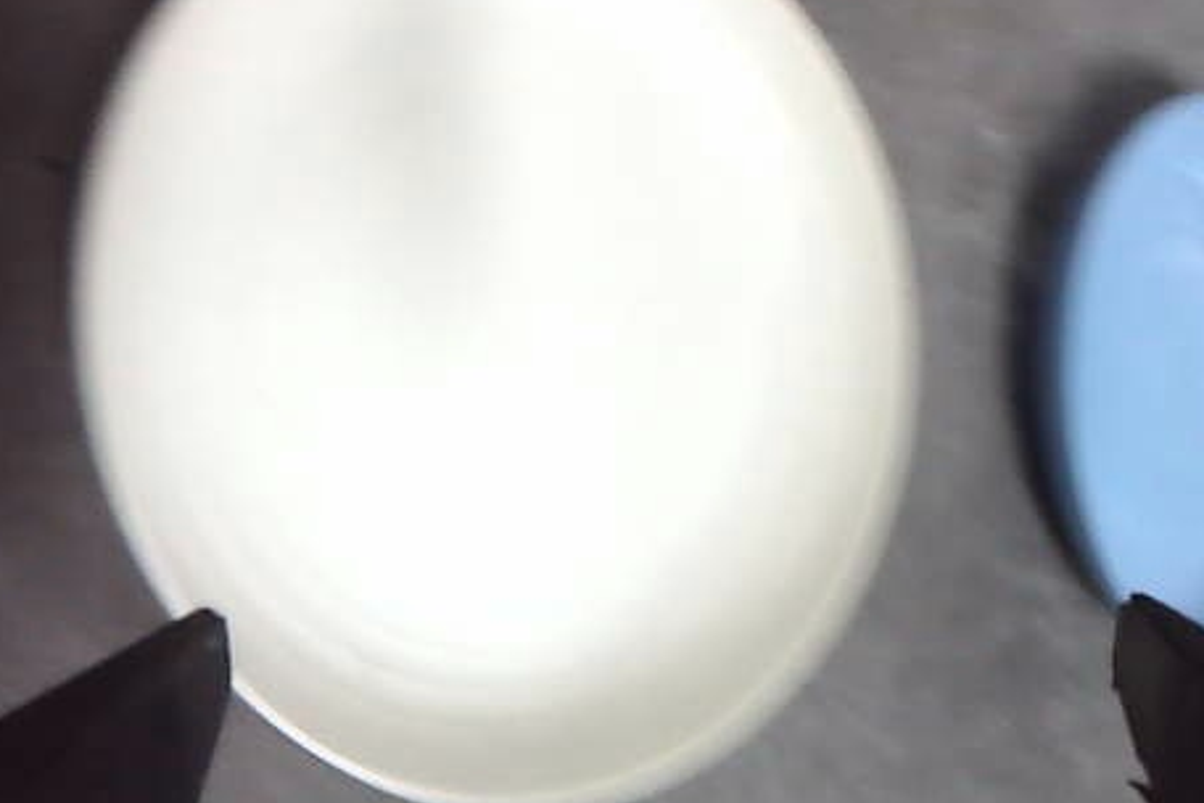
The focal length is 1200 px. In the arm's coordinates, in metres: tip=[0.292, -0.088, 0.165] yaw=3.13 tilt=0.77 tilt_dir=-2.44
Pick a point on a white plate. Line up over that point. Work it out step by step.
White plate: at (495, 313)
Where the gripper would land: (261, 566)
Error right in the picture ~ 0.051 m
Error up in the picture ~ 0.055 m
Picture right, in the arm's axes = (cos(yaw), sin(yaw)) = (cos(3.13), sin(3.13)) = (-1.000, 0.012)
Picture up, in the arm's axes = (-sin(yaw), cos(yaw)) = (-0.012, -1.000)
Move = error right * picture right + error up * picture up = 0.051 * (-1.000, 0.012) + 0.055 * (-0.012, -1.000) = (-0.052, -0.054) m
Goal = tip + move = (0.292, -0.088) + (-0.052, -0.054) = (0.240, -0.142) m
Distance to move = sqrt((-0.052)**2 + (-0.054)**2) = 0.075 m
Lined up already (within 0.02 m)? 0.075 >= 0.02, so no
